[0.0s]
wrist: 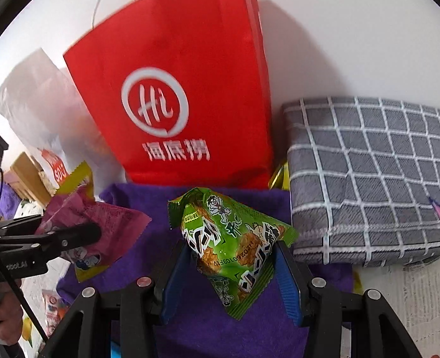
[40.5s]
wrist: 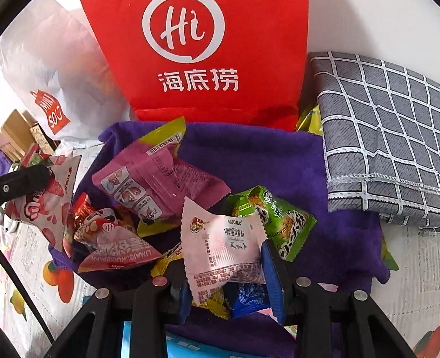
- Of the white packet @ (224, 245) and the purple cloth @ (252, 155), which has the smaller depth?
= white packet
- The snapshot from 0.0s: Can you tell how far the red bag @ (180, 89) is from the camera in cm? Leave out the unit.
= 17.2
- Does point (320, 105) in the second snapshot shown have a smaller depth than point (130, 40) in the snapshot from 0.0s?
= No.
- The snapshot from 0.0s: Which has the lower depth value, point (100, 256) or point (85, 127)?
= point (100, 256)
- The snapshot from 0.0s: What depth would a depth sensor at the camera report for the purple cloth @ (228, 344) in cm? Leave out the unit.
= 13.6
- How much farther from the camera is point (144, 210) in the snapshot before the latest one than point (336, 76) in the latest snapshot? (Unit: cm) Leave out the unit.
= 9.2
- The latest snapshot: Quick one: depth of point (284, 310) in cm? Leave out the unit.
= 6.0
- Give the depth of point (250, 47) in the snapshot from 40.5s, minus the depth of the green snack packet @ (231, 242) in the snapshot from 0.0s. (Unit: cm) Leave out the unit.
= 5.1
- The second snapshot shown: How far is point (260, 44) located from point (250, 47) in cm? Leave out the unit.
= 1.0
